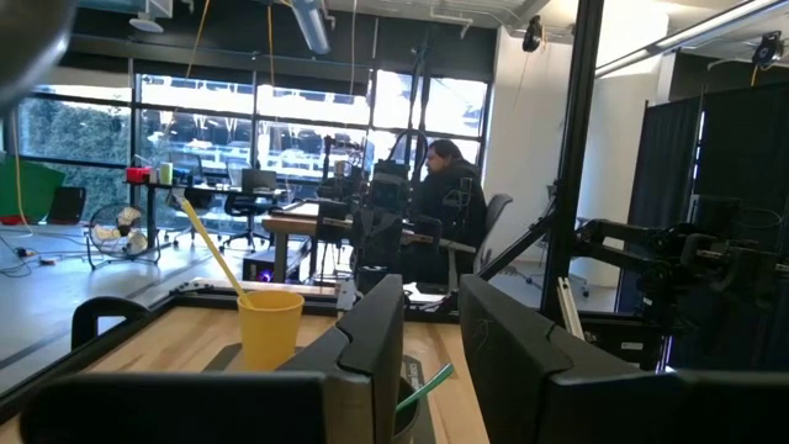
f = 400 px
> Please give the horizontal and the vertical move that line up the jaws with the yellow cup at pixel (269, 320). Use inches.
6 in to the left, 8 in down
> how far till the fingertips are even with the yellow cup at pixel (269, 320)
Use inches.
Approximately 12 in
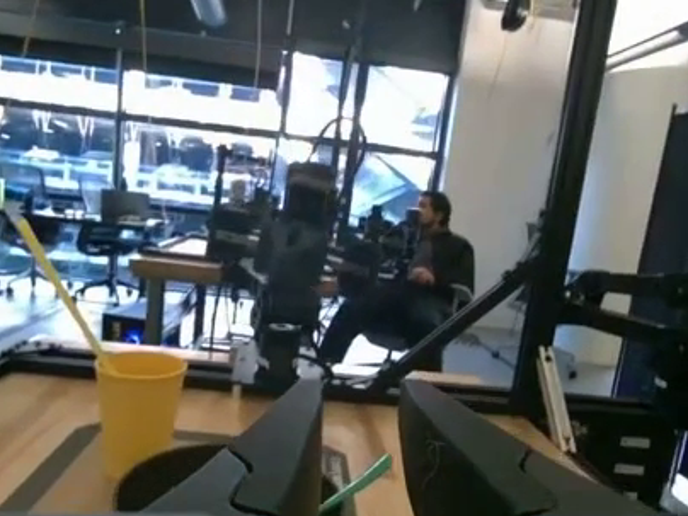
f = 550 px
> Please give the horizontal and the vertical move that line up the jaws with the black bowl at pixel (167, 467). Use inches.
5 in to the left, 8 in down
> how far till the fingertips are even with the black bowl
Use inches.
Approximately 10 in
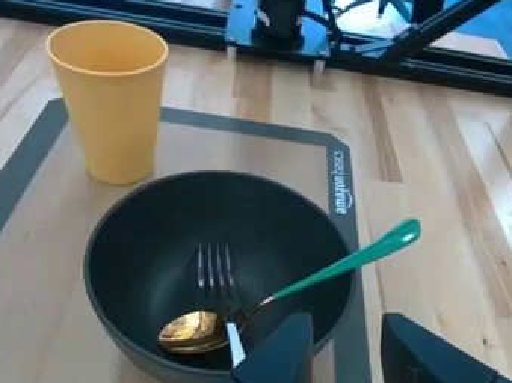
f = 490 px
> Please give the horizontal and the vertical move that line up the jaws with the yellow cup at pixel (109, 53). Use inches.
6 in to the left, 3 in up
> how far till the fingertips are even with the yellow cup
Use inches.
Approximately 12 in
